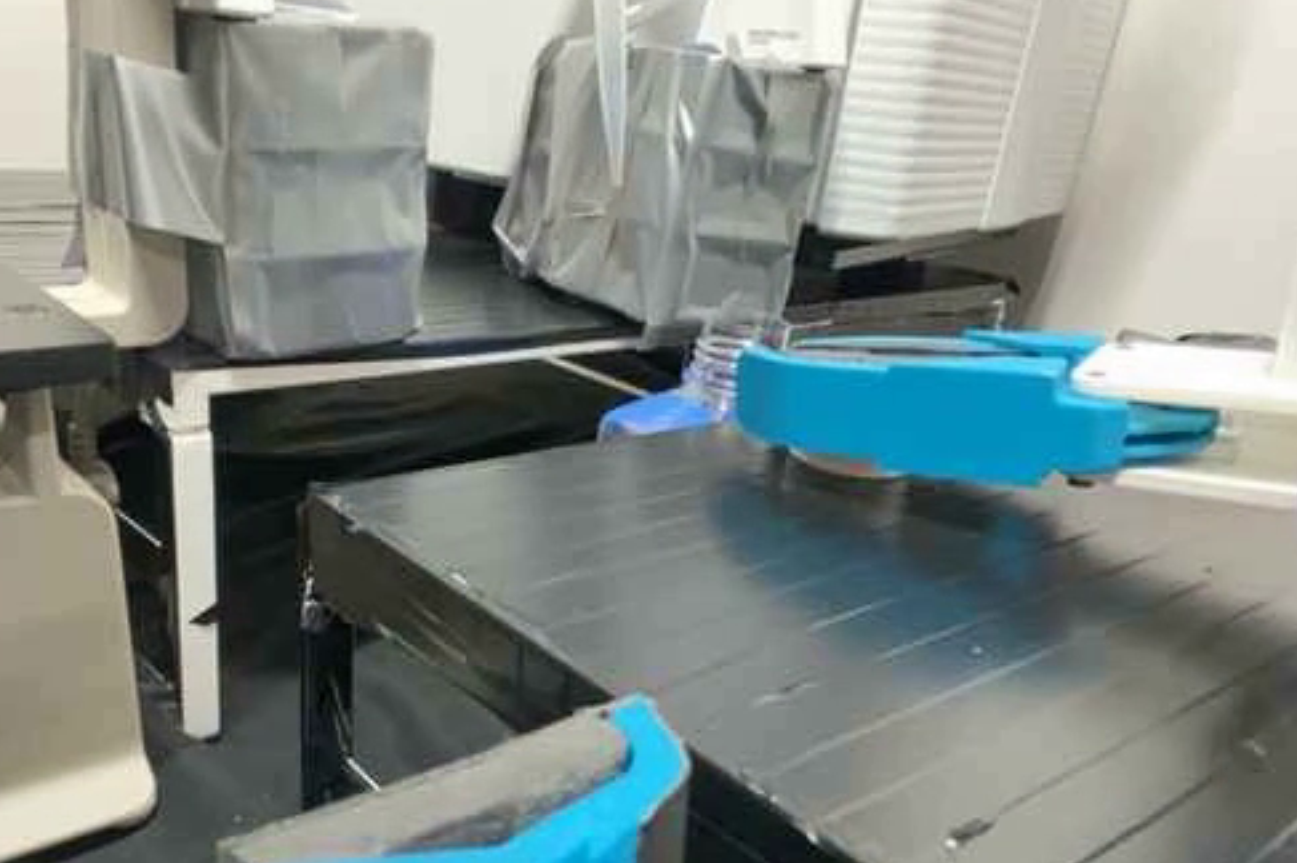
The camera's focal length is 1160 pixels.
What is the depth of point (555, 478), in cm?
33.7
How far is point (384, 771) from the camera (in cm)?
45.3
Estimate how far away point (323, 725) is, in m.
0.34
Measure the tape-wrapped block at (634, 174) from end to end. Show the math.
Real size ≈ 14.3 cm
Edge pixels: (524, 148), (806, 216)
Apparent size = sqrt((806 - 524)^2 + (216 - 148)^2) = 290 px
